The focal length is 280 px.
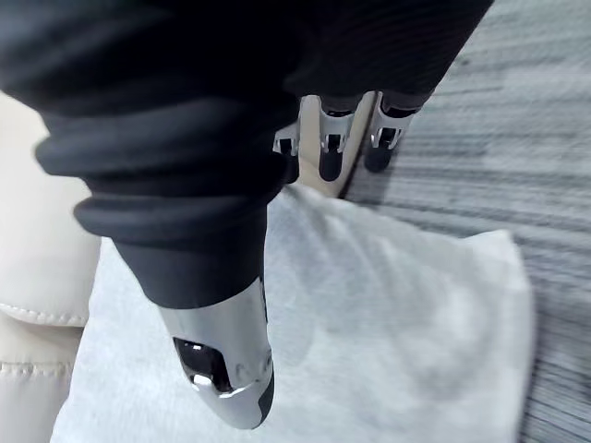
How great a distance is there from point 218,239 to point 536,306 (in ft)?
1.122

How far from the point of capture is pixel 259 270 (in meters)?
0.075

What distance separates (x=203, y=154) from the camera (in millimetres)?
50

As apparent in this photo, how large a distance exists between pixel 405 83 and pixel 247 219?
0.057 meters

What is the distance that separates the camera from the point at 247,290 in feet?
0.238

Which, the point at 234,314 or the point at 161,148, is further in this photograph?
the point at 234,314

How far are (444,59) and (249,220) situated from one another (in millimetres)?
63

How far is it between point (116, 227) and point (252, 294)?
0.036m

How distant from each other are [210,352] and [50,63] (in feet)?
0.224

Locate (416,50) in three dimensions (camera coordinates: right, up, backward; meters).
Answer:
(0.029, 0.041, -0.062)

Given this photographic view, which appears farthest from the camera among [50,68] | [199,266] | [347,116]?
[347,116]

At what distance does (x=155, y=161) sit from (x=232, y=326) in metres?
0.046

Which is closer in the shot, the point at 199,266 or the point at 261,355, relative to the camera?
the point at 199,266

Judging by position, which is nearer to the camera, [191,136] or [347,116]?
[191,136]

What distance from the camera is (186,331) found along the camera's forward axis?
0.072 metres

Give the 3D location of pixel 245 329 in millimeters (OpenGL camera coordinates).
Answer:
(-12, -27, -77)

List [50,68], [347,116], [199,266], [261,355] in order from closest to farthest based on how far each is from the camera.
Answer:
[50,68], [199,266], [261,355], [347,116]

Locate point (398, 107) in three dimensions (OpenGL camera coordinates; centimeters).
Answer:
(4.5, 5.1, -11.3)

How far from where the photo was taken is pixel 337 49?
0.059 m

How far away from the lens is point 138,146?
0.156 feet

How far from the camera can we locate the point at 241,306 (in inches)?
2.87

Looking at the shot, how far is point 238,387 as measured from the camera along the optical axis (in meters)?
0.083

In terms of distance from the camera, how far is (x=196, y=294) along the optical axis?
66 mm
